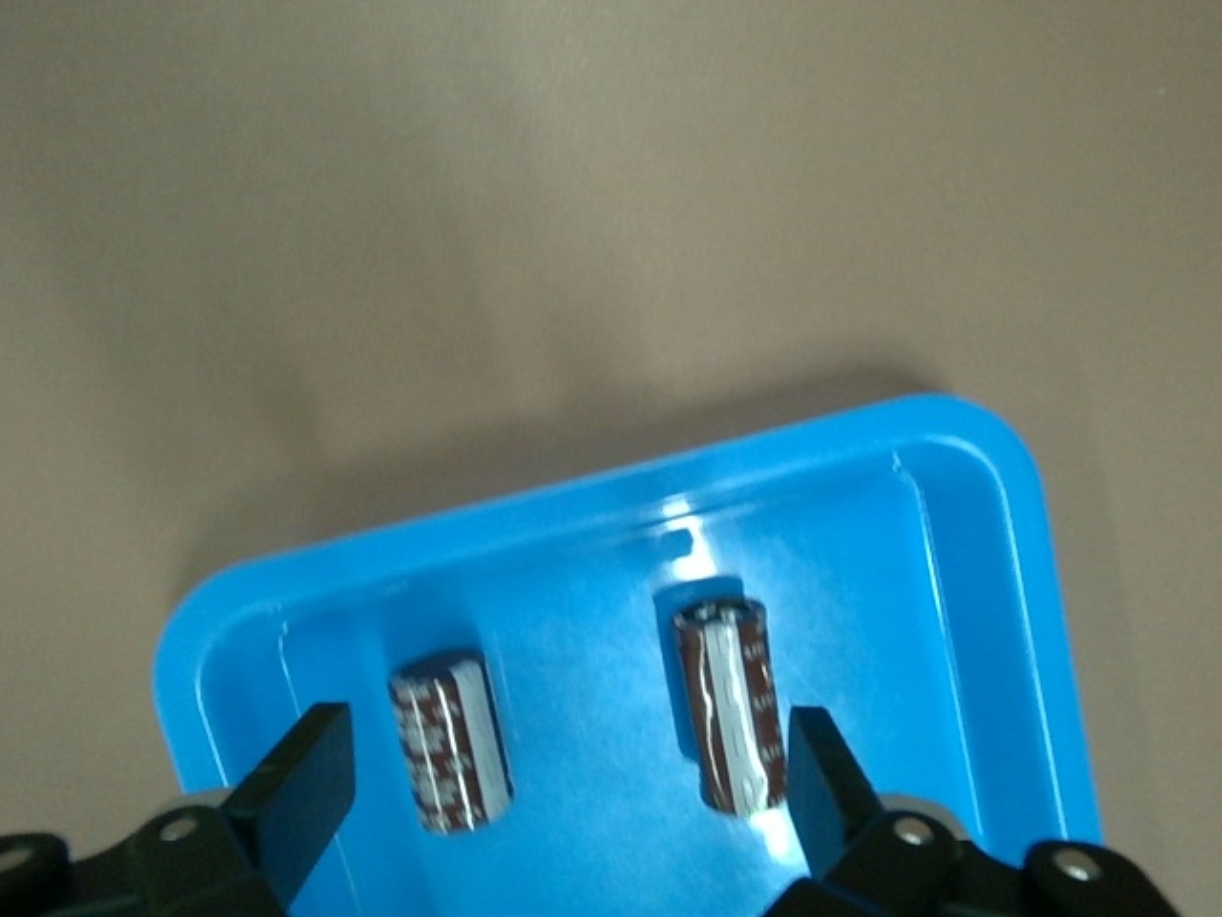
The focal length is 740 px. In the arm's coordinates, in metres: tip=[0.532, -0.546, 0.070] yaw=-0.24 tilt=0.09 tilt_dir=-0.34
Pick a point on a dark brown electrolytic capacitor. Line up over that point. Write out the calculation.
Dark brown electrolytic capacitor: pixel (722, 635)
Where the gripper would land: (563, 636)
Gap right in the picture ≈ 0.046 m
Gap up in the picture ≈ 0.007 m
Picture right, in the arm's axes = (cos(yaw), sin(yaw)) = (cos(-0.24), sin(-0.24)) = (0.971, -0.238)
Picture up, in the arm's axes = (-sin(yaw), cos(yaw)) = (0.238, 0.971)
Move = gap right × picture right + gap up × picture up = 0.046 × (0.971, -0.238) + 0.007 × (0.238, 0.971) = (0.046, -0.004) m
New position = tip + move = (0.532, -0.546) + (0.046, -0.004) = (0.578, -0.550) m
Length of the move = √(0.046² + (-0.004)²) = 0.046 m
Already lined up (within 0.02 m)? 0.046 ≥ 0.02, so no
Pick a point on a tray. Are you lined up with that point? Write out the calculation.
Tray: pixel (884, 526)
Where the gripper would land: (563, 636)
Gap right in the picture ≈ 0.108 m
Gap up in the picture ≈ 0.031 m
Picture right, in the arm's axes = (cos(yaw), sin(yaw)) = (cos(-0.24), sin(-0.24)) = (0.971, -0.238)
Picture up, in the arm's axes = (-sin(yaw), cos(yaw)) = (0.238, 0.971)
Move = gap right × picture right + gap up × picture up = 0.108 × (0.971, -0.238) + 0.031 × (0.238, 0.971) = (0.112, 0.004) m
New position = tip + move = (0.532, -0.546) + (0.112, 0.004) = (0.644, -0.542) m
Length of the move = √(0.112² + 0.004²) = 0.112 m
Lined up (within 0.02 m)? 0.112 ≥ 0.02, so no
